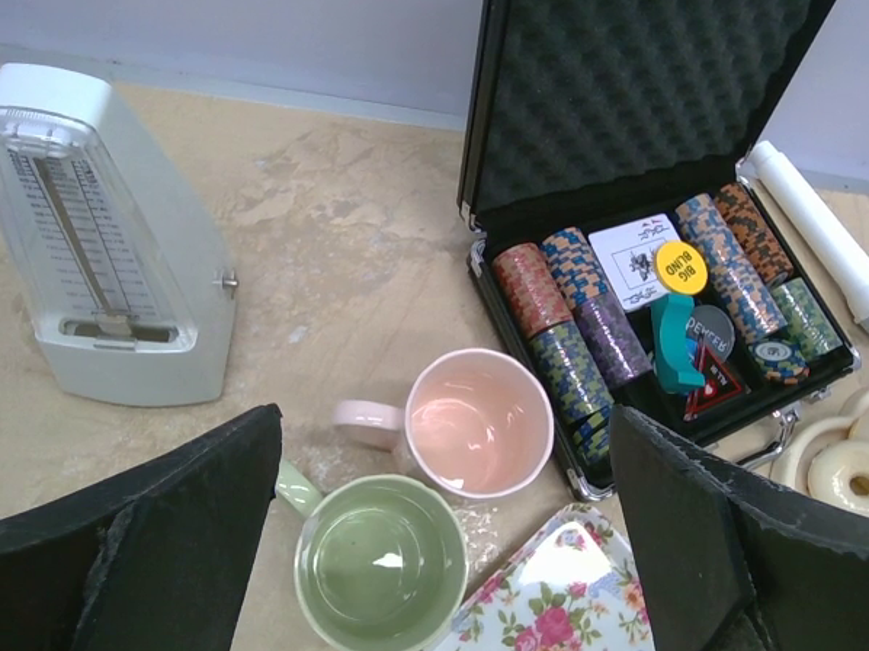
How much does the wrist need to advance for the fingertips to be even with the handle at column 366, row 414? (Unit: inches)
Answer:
3.6 inches
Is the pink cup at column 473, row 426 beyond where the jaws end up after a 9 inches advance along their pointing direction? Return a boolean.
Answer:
false
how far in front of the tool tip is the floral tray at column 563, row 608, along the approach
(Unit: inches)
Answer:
1.1 inches
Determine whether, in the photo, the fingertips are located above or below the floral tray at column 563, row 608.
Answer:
above
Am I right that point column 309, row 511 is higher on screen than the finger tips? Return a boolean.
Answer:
false
